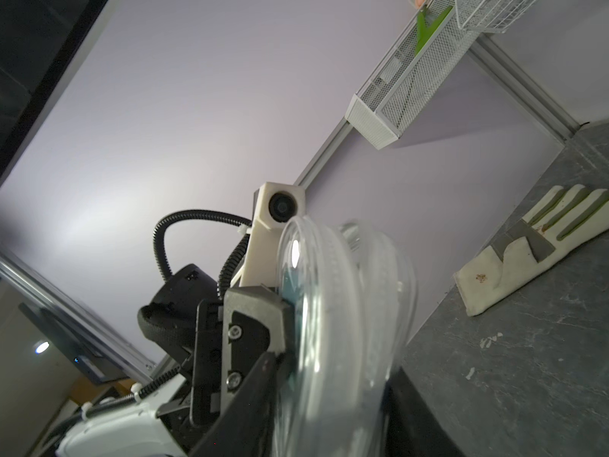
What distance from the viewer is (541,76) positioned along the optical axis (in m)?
0.483

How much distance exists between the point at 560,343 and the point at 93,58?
980 millimetres

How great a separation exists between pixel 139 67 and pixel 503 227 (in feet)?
2.807

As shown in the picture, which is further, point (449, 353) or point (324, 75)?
point (324, 75)

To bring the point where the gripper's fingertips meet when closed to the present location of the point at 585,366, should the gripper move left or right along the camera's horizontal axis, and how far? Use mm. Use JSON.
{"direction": "right", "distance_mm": 290}

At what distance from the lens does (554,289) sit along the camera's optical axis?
0.326m

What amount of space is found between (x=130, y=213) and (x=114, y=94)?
0.837 feet

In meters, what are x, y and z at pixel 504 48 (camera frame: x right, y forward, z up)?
(0.420, 0.495, 0.352)

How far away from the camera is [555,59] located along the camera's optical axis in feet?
1.438

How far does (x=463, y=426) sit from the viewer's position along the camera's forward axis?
330mm

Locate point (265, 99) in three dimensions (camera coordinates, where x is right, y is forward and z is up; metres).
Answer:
(-0.086, 0.585, 0.274)

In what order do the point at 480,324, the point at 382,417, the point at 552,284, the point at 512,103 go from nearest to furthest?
the point at 382,417, the point at 552,284, the point at 480,324, the point at 512,103

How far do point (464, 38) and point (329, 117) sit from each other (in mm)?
278

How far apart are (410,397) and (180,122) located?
0.680 m

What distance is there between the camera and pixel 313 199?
1.956 ft

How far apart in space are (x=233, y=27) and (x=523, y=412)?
0.789m

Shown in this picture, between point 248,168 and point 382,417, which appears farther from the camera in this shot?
point 248,168

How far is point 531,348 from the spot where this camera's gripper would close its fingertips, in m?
0.368

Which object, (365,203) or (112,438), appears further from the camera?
(365,203)

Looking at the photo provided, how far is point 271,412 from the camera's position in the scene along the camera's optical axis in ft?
0.290

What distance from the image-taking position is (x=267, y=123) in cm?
59.1

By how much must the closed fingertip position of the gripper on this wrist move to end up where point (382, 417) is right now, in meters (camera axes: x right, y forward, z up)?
(0.016, -0.019, -0.005)

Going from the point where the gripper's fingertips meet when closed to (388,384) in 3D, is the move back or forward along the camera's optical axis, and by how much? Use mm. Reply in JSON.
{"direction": "back", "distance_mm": 17}

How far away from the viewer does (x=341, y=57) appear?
556 millimetres

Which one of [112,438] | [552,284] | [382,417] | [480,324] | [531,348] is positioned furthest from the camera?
[480,324]

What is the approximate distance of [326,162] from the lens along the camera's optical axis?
0.574m

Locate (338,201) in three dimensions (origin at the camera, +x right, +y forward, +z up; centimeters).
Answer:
(8.1, 58.9, 6.0)
